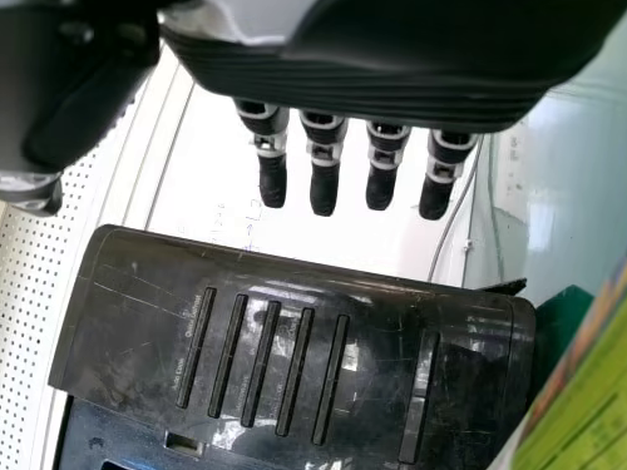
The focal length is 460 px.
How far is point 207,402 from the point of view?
22.1 cm

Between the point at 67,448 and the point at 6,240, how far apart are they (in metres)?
0.74

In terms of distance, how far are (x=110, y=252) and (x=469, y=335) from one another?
20.1 centimetres

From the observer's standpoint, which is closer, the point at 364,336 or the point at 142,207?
the point at 364,336

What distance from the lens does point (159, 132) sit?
0.90 meters

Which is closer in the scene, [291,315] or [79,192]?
[291,315]

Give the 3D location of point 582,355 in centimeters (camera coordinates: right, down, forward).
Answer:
(4.1, 1.9, 6.1)

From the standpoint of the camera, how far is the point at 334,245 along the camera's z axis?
0.79 meters

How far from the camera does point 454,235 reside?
0.69 m

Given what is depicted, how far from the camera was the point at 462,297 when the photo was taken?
0.23 m

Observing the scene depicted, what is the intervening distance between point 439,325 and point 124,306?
0.17 m

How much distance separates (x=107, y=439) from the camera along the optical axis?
9.35 inches

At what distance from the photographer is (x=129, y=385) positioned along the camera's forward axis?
22.5 centimetres

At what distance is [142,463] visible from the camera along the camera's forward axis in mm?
233

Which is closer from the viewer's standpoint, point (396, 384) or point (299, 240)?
point (396, 384)

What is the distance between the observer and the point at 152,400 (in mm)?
223

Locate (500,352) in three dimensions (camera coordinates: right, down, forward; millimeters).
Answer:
(91, 59, 210)

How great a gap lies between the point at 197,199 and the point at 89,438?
64.5 centimetres

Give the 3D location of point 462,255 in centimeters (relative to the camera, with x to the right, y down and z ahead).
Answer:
(22.8, 3.2, 68.4)

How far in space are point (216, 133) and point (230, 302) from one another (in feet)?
2.39

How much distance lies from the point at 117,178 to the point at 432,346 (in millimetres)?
795
